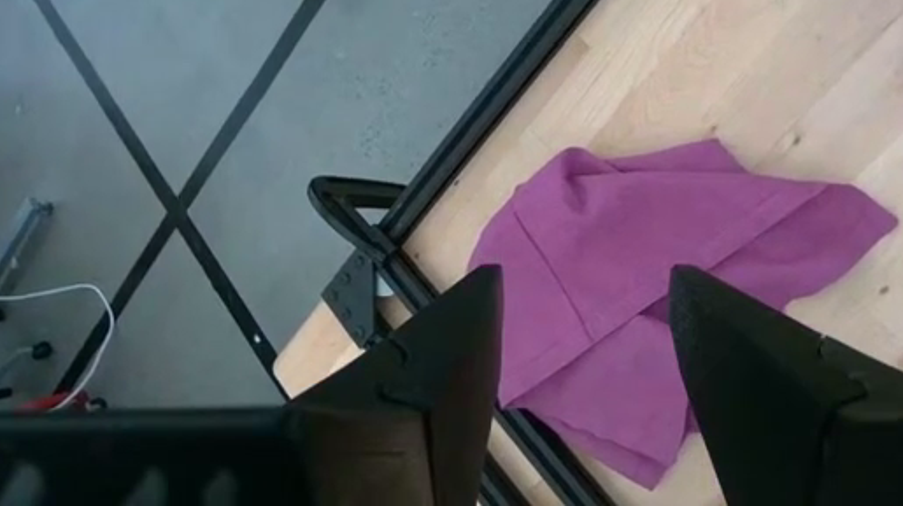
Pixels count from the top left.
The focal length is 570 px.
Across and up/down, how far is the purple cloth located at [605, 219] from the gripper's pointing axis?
right by 3.2 cm and down by 8.2 cm
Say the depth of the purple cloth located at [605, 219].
approx. 36.3 cm
